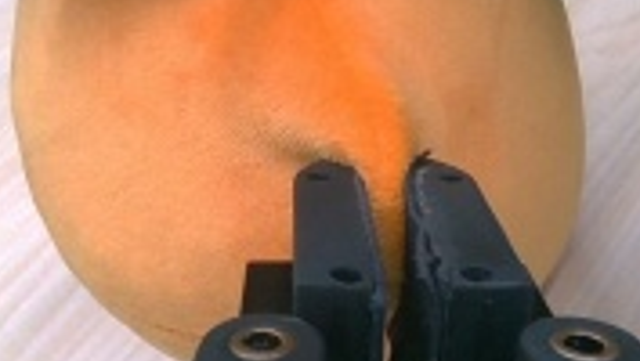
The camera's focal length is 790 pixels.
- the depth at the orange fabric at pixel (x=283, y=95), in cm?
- About 9.8 cm
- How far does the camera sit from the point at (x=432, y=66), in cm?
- About 10.4 cm
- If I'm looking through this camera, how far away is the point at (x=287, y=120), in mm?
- About 98 mm
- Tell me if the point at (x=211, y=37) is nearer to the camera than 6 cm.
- No
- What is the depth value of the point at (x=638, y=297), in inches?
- About 7.8 in
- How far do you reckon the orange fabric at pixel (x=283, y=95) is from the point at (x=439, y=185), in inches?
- About 0.9 in
